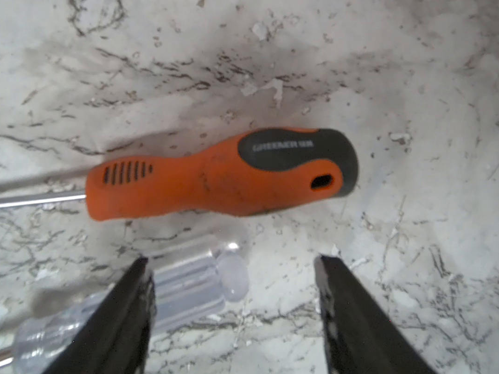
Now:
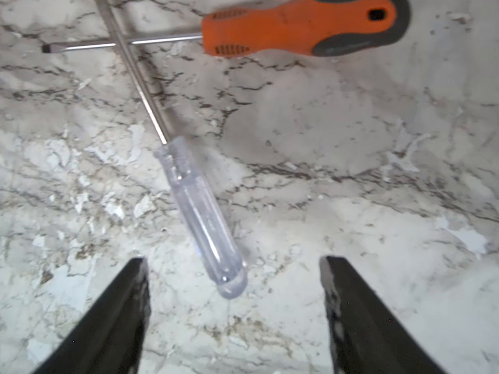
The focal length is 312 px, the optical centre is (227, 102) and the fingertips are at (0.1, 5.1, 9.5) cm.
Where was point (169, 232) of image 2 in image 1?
out of view
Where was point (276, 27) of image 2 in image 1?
[195, 191]
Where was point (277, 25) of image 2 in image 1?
[196, 190]
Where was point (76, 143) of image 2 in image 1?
out of view
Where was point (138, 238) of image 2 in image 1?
out of view
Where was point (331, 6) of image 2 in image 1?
[267, 173]
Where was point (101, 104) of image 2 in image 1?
out of view
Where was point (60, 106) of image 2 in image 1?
out of view
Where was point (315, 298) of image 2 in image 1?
out of view
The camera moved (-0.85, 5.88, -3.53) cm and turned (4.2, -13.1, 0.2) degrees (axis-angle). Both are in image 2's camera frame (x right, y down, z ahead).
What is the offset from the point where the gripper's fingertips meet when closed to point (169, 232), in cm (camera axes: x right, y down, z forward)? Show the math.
Match in image 1: out of view, so can't triangulate
Depth by eye ≈ 15.0 cm
Right of the camera ≈ -2.8 cm
Down from the camera ≈ 5.8 cm
Offset = (right, down, depth) - fingertips = (-2.8, 5.8, 15.0) - (0.1, 5.1, 9.5) = (-2.9, 0.7, 5.5) cm
Between the fingers? no
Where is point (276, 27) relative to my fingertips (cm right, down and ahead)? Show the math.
Match in image 1: (195, 191)
Lens distortion: small
Corrected for the turn = (195, 191) rotated by (-4.2, 13.1, -0.2) degrees = (267, 217)
Shift in y = 217 - 27 = 190 px
Pixels from centre = 217 - 102 = 115 px
Depth = (focal length × move down - pixels from centre × move ahead) / shift = (312 × 5.88 - 115 × (-3.53)) / 190 = (1834.56 - (-405.95)) / 190 = 2240.51 / 190 = 11.8 cm
Right of the camera = (x - centre x) × depth / focal length = (276 - 227) × 11.8 / 312 = 1.9 cm
Down from the camera = (y - centre y) × depth / focal length = (27 - 102) × 11.8 / 312 = -2.8 cm
Offset = (right, down, depth) - fingertips = (1.9, -2.8, 11.8) - (0.1, 5.1, 9.5) = (1.8, -7.9, 2.3) cm
Between the fingers? no
